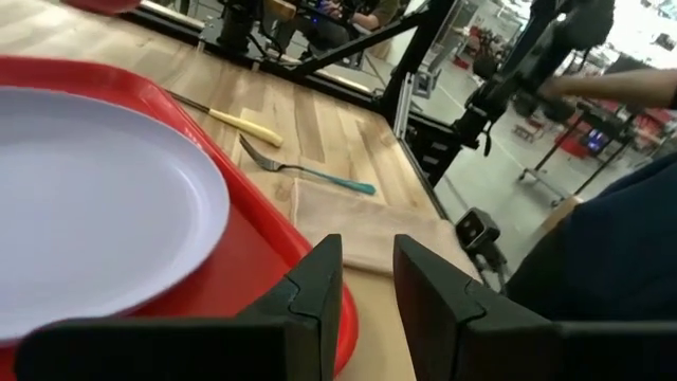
extra camera distance the spot at pixel [119, 58] compared to the spot at pixel [17, 200] (centimetres)	25.2
measured depth of the spot at pixel [48, 287] (centimetres)	21.4
the spot at pixel [104, 61] z-depth (centimetres)	48.1
